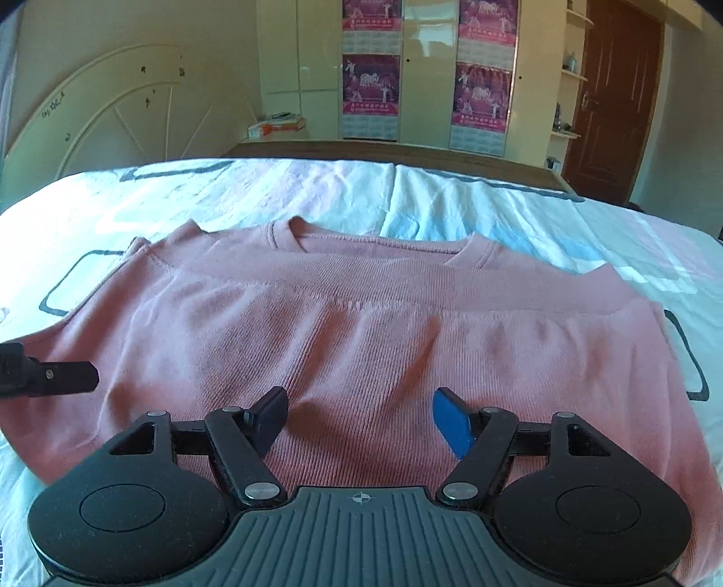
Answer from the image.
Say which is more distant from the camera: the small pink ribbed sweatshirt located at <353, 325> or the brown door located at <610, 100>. The brown door sits farther back.
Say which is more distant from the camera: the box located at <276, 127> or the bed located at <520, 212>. The box sits farther back.
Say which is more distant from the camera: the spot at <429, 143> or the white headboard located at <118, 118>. The spot at <429, 143> sits farther back.
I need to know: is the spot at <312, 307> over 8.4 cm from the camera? yes
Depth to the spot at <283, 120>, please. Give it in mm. Depth: 2017 mm.
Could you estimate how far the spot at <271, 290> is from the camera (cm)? Approximately 21.9 cm.
